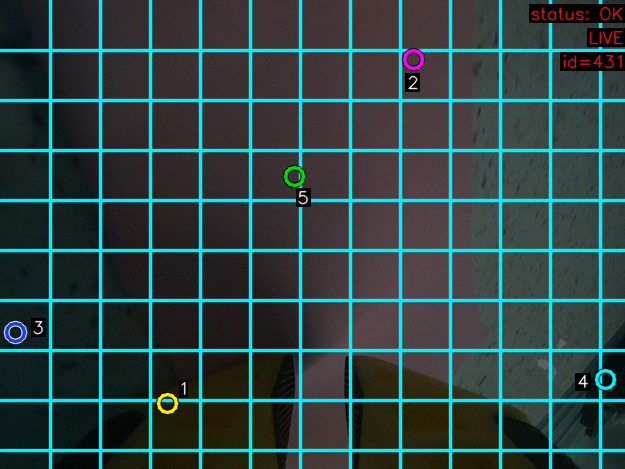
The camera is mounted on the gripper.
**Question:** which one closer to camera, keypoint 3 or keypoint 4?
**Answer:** That would be keypoint 3.

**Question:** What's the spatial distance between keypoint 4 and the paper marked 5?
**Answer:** They're about 33.1 centimetres apart.

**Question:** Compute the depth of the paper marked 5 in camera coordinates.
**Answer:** Looks like 7.8 centimetres.

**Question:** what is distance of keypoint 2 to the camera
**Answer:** It's about 8.6 centimetres away.

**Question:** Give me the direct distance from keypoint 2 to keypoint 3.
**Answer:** Close to 9.2 centimetres.

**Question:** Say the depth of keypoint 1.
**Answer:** The camera is 6.6 centimetres from keypoint 1.

